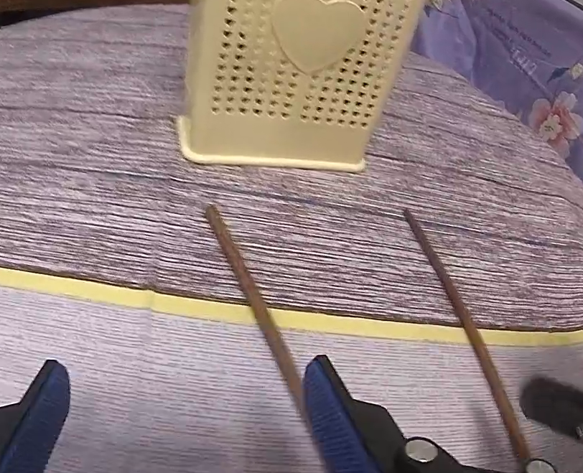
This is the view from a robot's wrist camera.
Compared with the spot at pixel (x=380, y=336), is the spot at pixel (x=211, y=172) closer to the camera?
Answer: No
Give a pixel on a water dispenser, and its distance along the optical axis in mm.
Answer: I can't find the water dispenser in this picture.
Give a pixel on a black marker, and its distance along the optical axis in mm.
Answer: I can't see the black marker here.
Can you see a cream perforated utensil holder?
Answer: Yes
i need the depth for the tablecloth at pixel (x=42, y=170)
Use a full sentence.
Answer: The camera depth at the tablecloth at pixel (x=42, y=170) is 232 millimeters.
